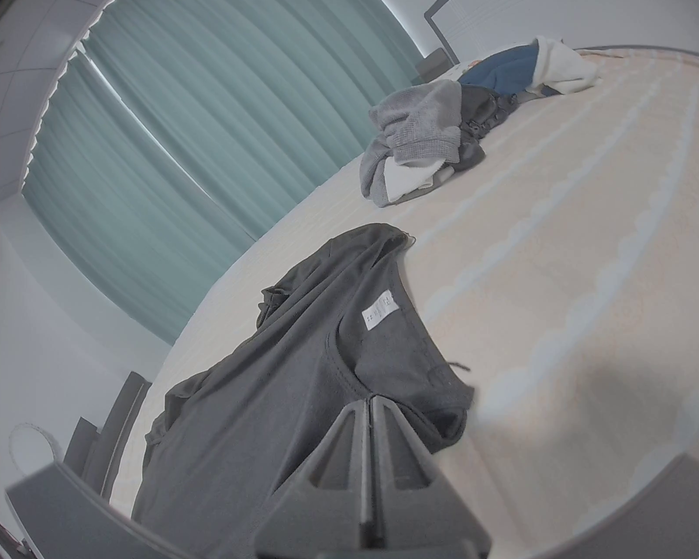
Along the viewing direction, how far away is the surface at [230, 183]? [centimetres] 135.4 cm.
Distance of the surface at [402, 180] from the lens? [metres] 0.283 m.
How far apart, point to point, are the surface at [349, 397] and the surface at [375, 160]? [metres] 0.356 m.
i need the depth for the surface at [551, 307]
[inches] 3.6 in.
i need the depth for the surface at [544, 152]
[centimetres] 17.0 cm.
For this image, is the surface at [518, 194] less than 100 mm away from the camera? No.
